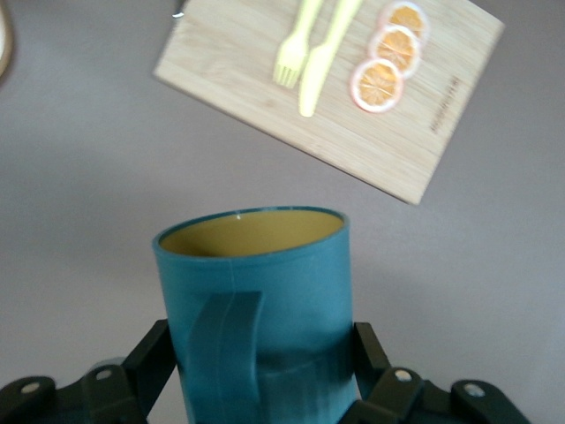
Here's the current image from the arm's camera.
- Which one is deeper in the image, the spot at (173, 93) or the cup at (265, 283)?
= spot at (173, 93)
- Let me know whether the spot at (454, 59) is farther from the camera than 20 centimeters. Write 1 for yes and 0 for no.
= 1
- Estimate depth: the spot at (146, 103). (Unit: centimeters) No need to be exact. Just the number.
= 37
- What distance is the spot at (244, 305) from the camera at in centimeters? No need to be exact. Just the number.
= 10
